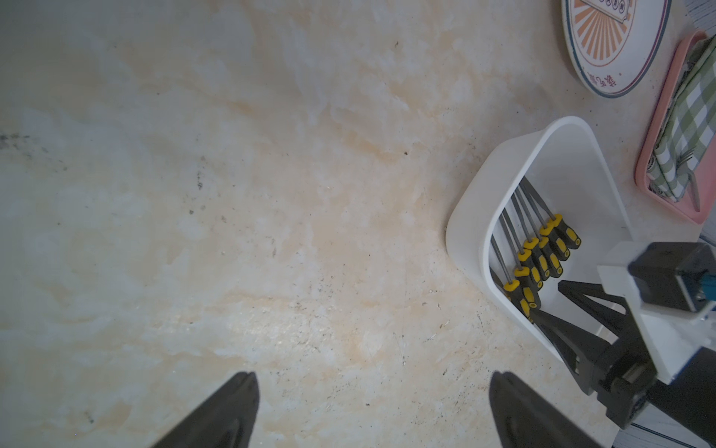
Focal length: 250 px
(1) where's the round patterned plate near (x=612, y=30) from the tool tip, lateral vertical and depth
Answer in mm.
Solution: Estimate: 287 mm to the right, 153 mm up and 293 mm forward.
